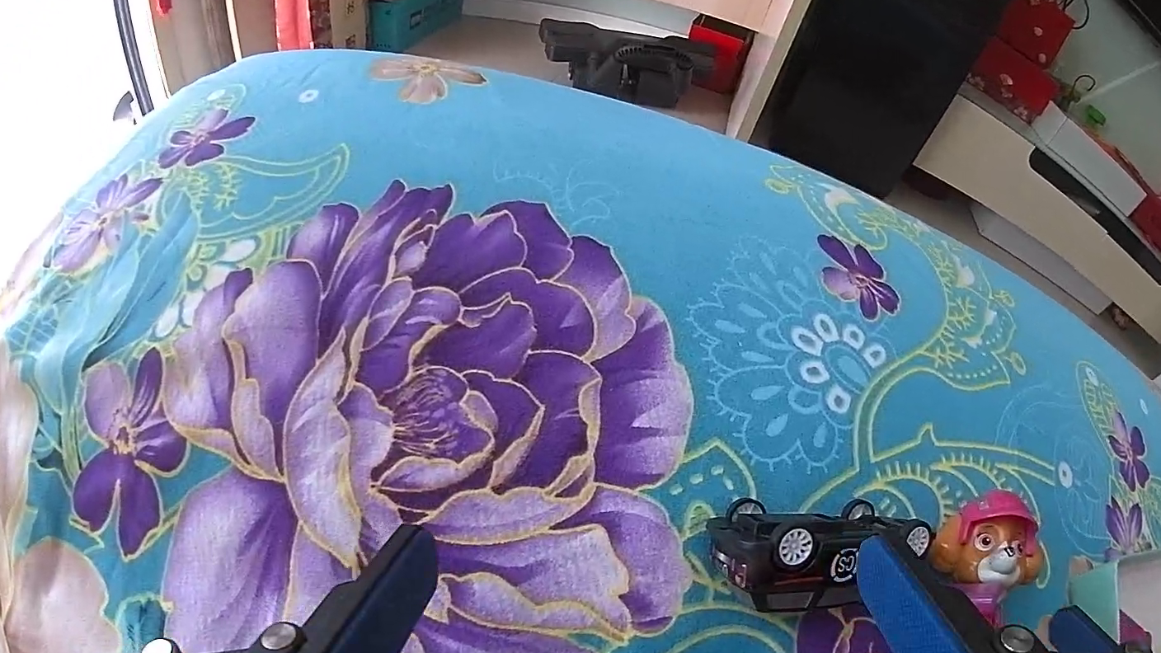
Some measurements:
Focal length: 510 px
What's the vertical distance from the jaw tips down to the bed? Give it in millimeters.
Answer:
17 millimetres
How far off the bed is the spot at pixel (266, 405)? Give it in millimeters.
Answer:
0 millimetres
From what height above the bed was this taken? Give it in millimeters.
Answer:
145 millimetres
